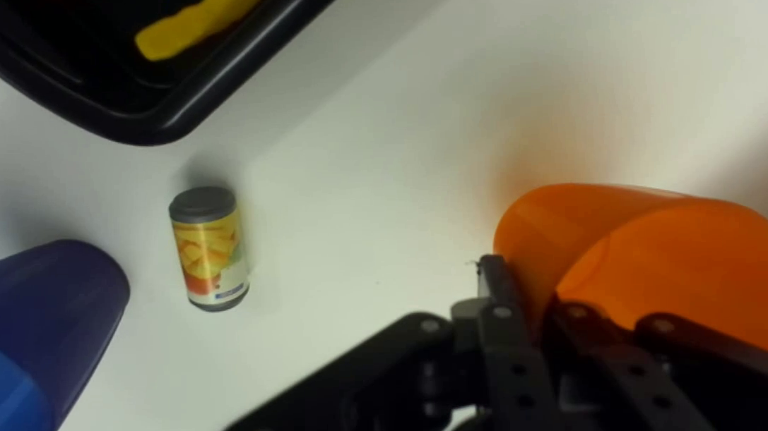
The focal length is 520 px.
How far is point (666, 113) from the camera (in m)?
0.206
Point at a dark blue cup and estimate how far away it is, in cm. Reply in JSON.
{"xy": [41, 302], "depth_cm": 21.1}
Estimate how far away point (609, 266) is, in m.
0.206
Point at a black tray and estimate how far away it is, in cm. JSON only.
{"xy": [50, 38], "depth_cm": 19.3}
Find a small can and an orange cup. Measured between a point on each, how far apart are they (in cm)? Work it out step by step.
Small can: at (204, 214), depth ≈ 21.7 cm
Orange cup: at (641, 252), depth ≈ 19.4 cm
Gap across the image ≈ 17.3 cm
Depth gap = 21.7 - 19.4 = 2.3 cm
Distance = √(gap across the image² + depth gap²) = √(17.3² + 2.3²) = 17.5 cm
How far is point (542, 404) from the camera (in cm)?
8.9
